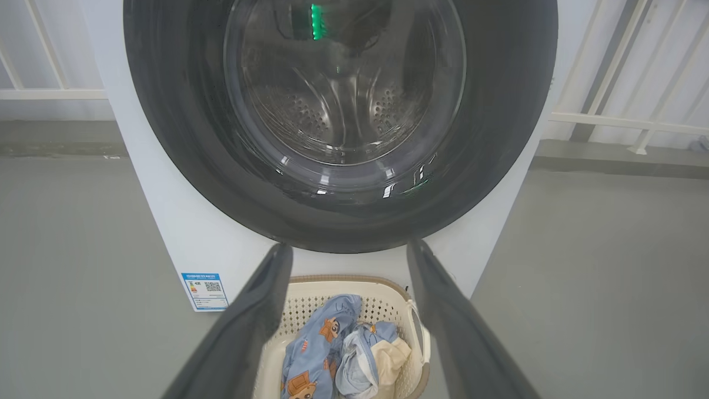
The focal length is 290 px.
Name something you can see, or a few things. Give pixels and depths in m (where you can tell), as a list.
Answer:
- cream basket (368, 291): 0.473 m
- blue label sticker (206, 291): 0.495 m
- white washing machine (157, 215)

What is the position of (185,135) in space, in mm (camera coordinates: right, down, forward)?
(-197, -74, 336)

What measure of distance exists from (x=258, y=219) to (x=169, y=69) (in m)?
0.199

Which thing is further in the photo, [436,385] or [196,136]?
[436,385]

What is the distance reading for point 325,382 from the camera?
38.9cm

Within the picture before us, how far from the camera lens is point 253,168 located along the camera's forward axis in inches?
14.60

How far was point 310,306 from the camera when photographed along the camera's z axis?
0.480 metres

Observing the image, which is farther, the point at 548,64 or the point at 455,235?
the point at 455,235

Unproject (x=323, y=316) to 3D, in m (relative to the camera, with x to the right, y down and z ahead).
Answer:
(-0.047, 0.180, 0.447)

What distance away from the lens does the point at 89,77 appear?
83.3cm

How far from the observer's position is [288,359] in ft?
1.407

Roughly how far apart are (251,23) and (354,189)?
23.2cm

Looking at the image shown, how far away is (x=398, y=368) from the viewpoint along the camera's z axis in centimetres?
39.6

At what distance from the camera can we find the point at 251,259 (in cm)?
46.3

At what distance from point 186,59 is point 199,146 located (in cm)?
9.6

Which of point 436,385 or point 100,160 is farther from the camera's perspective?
point 100,160

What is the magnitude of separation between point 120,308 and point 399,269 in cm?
50.9

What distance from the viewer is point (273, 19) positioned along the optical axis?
1.059ft
